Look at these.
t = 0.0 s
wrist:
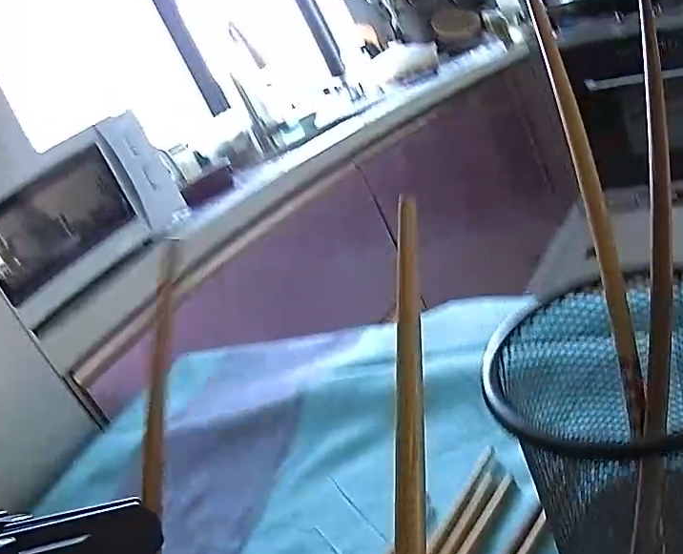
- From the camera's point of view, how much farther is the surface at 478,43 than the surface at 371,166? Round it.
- 1.3 metres
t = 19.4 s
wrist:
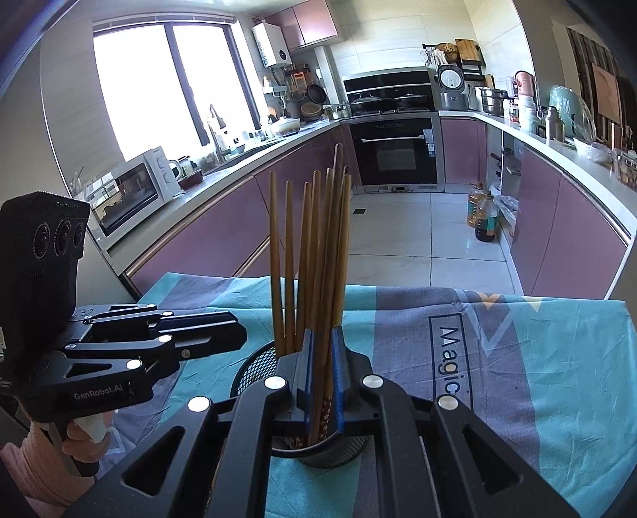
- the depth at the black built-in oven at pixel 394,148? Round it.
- 1.9 metres
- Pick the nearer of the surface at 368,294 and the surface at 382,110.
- the surface at 368,294
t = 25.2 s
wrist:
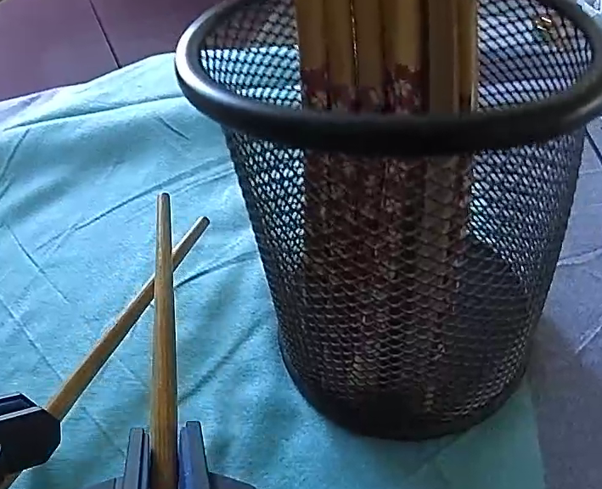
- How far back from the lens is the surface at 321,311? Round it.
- 0.1 metres
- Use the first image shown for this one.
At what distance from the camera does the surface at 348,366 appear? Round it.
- 0.4 metres
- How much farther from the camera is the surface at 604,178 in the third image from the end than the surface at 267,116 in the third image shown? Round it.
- 2.1 metres
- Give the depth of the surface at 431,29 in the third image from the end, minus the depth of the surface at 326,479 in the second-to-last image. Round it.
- 2.4 metres
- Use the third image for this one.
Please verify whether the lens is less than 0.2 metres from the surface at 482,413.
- yep
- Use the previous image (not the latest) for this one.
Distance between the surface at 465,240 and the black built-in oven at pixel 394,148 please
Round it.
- 1.1 metres
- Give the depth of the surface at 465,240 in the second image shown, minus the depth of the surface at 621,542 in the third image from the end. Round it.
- 1.3 metres
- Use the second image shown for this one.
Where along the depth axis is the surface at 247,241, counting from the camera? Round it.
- 1.0 metres
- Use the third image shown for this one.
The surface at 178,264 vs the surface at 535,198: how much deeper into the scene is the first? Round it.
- 0.1 metres
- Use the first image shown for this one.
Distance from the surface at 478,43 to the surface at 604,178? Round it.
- 0.8 metres
